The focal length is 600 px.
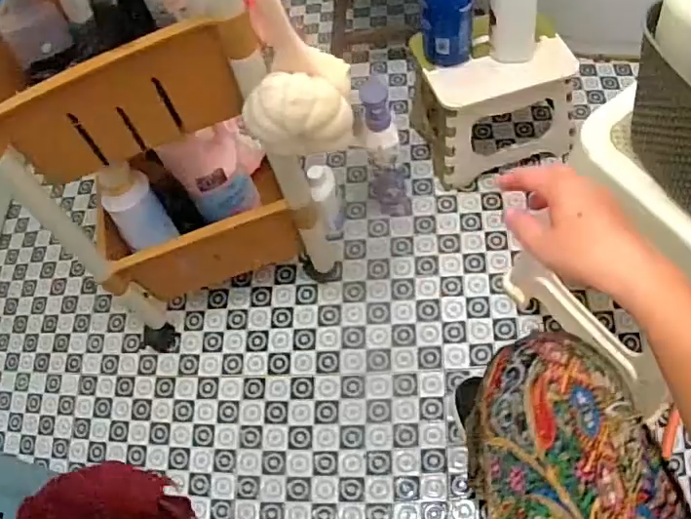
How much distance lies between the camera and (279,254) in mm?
970

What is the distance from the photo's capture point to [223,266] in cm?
97.8

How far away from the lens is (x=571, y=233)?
0.354 meters

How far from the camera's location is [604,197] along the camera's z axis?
1.182ft

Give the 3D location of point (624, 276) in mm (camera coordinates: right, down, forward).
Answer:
(165, 10, 329)

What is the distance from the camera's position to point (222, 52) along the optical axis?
0.539 metres

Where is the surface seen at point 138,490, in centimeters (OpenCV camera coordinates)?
(-14.2, 15.5, 36.8)

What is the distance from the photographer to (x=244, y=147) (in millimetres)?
882

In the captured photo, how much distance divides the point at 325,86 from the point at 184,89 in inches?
6.01

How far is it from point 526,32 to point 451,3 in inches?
4.91

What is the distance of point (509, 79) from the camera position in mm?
842

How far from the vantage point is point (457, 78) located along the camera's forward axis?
845 millimetres

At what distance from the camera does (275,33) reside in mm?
511

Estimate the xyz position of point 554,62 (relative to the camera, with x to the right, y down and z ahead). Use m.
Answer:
(0.317, -0.304, 0.845)
